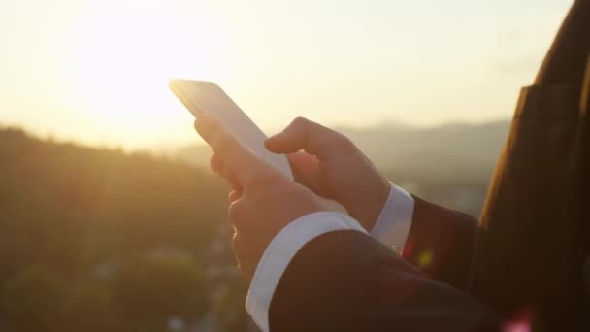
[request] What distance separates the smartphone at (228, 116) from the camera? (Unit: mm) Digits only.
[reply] 872
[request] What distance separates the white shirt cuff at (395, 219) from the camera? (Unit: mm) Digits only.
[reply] 908
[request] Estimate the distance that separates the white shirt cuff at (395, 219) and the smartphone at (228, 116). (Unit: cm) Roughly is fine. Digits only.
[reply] 17
